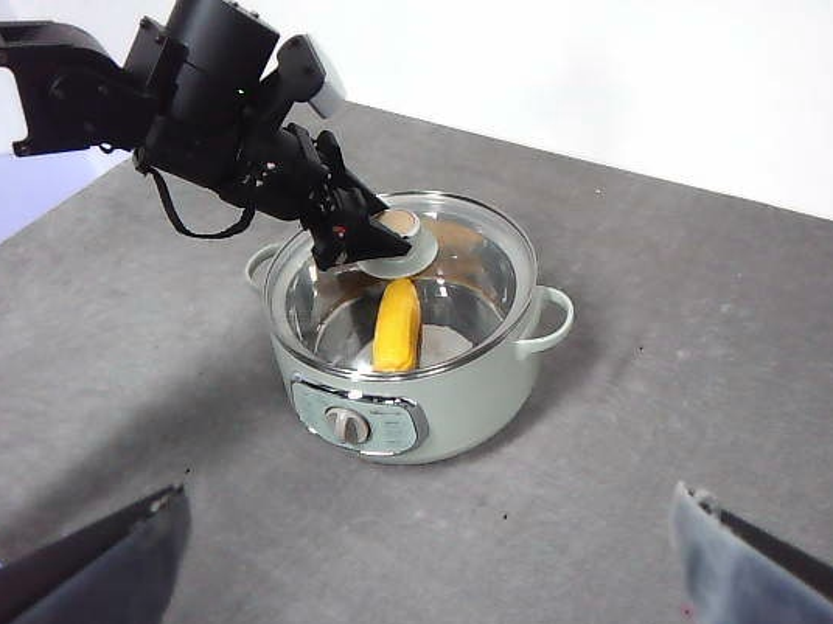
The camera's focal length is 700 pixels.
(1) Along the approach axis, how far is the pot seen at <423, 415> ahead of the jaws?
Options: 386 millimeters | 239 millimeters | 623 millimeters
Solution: 386 millimeters
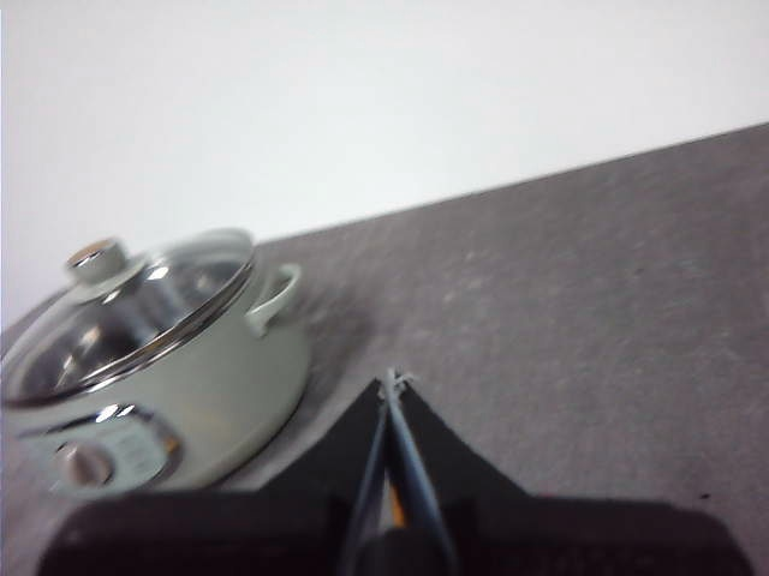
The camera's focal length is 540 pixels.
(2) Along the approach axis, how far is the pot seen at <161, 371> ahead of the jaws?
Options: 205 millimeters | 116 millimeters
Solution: 205 millimeters
